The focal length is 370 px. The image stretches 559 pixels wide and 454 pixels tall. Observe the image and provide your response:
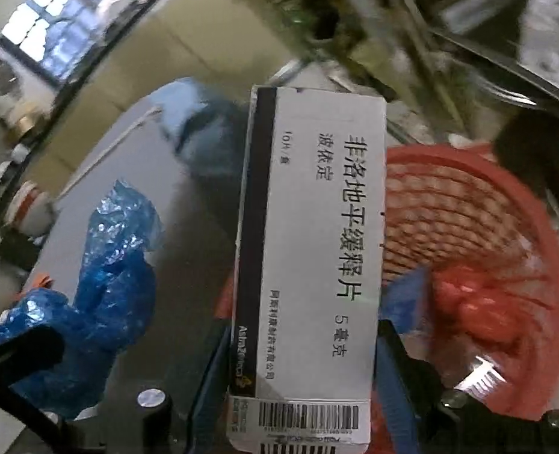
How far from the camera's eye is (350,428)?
0.101 meters

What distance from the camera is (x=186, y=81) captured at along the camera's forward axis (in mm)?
570

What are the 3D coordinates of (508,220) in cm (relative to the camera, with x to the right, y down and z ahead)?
(13.8, -0.4, 19.4)

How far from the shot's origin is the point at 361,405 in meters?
0.102

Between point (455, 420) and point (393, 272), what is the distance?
0.267 m

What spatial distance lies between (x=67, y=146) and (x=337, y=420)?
1957 mm

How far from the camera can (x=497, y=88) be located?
33.4cm

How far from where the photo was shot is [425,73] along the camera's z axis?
50.1 cm

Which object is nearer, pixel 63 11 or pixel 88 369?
pixel 88 369

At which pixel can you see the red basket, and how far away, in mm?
(490,238), 230 mm

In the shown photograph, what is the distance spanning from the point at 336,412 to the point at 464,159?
179 mm

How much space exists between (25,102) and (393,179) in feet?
8.120

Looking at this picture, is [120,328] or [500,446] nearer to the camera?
[500,446]

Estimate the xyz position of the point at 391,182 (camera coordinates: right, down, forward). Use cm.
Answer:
(8.4, -3.4, 27.0)

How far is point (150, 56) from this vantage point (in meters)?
1.487

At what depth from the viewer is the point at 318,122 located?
11.9cm

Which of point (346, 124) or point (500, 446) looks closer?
point (500, 446)

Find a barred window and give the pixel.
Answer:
[73, 5]

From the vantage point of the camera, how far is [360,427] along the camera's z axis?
10.1cm
